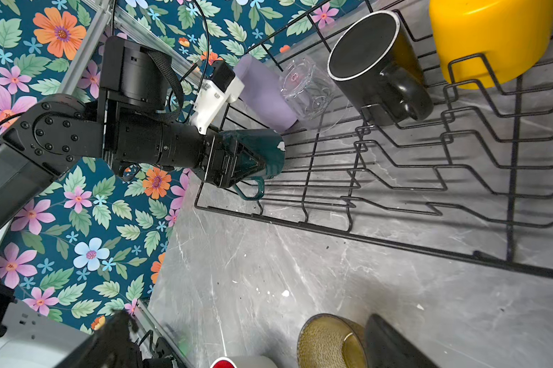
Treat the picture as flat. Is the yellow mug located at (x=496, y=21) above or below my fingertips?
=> above
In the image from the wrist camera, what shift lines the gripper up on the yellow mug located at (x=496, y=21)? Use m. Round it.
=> right 0.21, then up 0.12
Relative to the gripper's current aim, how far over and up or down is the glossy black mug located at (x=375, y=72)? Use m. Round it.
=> right 0.14, then up 0.08
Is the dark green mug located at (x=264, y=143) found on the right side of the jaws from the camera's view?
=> yep
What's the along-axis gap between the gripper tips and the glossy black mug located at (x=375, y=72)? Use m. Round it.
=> 0.21
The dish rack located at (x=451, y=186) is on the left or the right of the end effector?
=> right
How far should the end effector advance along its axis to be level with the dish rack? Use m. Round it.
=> 0.17
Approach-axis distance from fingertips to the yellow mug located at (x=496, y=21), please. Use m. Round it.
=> 0.17
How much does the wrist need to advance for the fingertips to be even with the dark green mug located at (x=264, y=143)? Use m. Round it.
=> 0.31
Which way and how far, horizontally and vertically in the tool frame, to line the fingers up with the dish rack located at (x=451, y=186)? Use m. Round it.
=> right 0.23, then down 0.03
